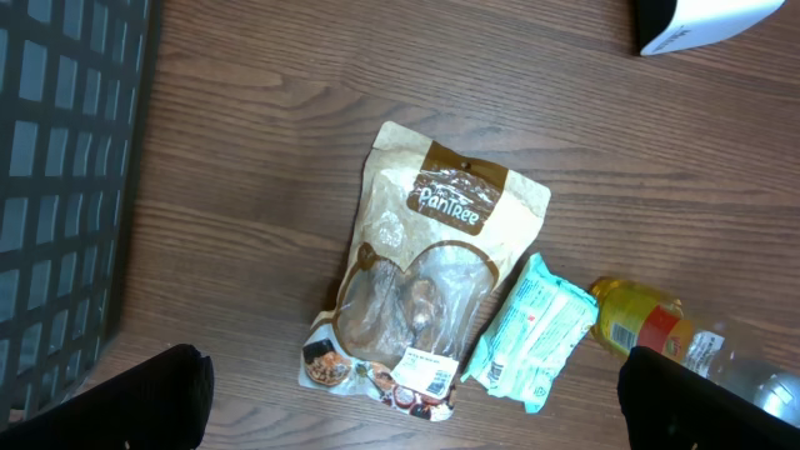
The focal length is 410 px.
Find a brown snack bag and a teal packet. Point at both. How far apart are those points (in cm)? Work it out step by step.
Brown snack bag: pixel (451, 210), depth ≈ 33.7 cm
Teal packet: pixel (543, 323), depth ≈ 33.9 cm
Offset in the image plane ≈ 12.1 cm
Depth offset = 33.9 − 33.7 = 0.2 cm
Total distance = √(offset in the image plane² + depth offset²) = √(12.1² + 0.2²) = 12.1 cm
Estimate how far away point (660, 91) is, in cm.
35.7
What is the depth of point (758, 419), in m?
0.06
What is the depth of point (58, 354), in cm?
24.9
